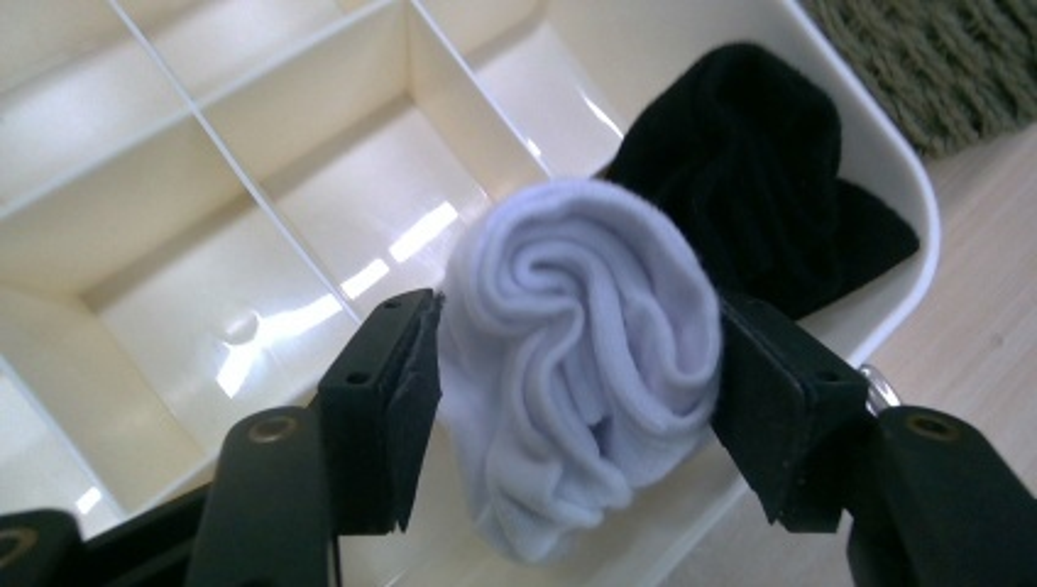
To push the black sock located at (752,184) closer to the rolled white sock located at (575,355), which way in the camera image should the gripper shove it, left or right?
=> left
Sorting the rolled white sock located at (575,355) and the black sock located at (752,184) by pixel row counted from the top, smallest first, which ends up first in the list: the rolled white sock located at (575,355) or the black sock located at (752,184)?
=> the black sock
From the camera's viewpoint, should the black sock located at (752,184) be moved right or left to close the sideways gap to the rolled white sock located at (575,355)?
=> left
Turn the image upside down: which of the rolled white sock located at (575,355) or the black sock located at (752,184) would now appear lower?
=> the black sock
